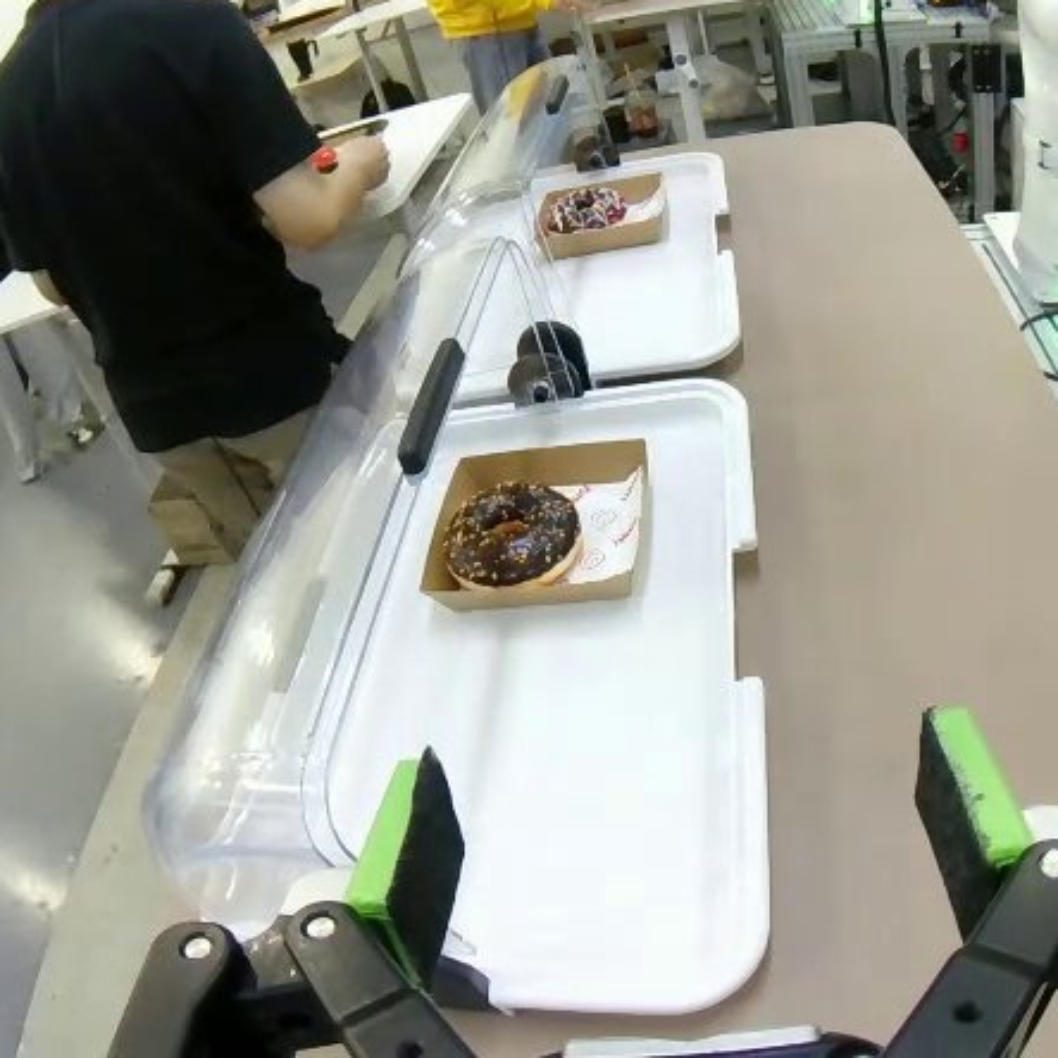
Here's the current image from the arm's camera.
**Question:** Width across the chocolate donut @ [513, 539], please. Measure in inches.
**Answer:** 3.6 in

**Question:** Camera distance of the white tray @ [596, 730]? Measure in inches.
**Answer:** 18.8 in

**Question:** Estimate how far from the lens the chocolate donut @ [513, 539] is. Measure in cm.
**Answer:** 56.6 cm

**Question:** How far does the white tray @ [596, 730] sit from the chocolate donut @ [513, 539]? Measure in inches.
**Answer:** 5.8 in

